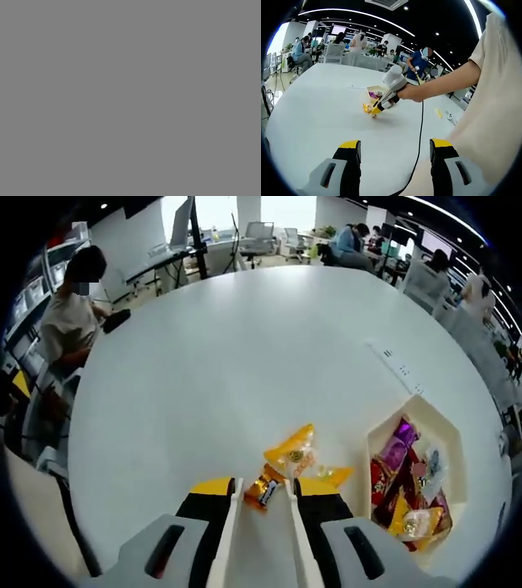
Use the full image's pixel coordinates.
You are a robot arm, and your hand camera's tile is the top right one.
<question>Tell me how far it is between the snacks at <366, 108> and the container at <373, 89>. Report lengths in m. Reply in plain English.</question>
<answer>The direct distance between the snacks at <366, 108> and the container at <373, 89> works out to 0.22 m.</answer>
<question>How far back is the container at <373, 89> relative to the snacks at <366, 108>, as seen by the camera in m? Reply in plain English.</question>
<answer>The depth of the container at <373, 89> minus the depth of the snacks at <366, 108> comes out to 0.18 m.</answer>
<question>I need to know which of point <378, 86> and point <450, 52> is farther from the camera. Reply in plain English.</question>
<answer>When point <378, 86> and point <450, 52> are compared by camera distance, the farther is point <450, 52>.</answer>
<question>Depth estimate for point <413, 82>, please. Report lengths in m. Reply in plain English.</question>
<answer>Point <413, 82> has a depth from the camera of 1.33 m.</answer>
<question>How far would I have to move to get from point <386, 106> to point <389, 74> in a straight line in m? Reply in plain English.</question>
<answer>Point <386, 106> and point <389, 74> sit about 0.11 m from each other.</answer>
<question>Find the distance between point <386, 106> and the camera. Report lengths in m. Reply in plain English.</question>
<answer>The camera sees point <386, 106> at a depth of 0.30 m.</answer>
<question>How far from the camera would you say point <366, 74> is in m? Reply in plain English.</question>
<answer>The z-distance from the camera to point <366, 74> is 0.83 m.</answer>
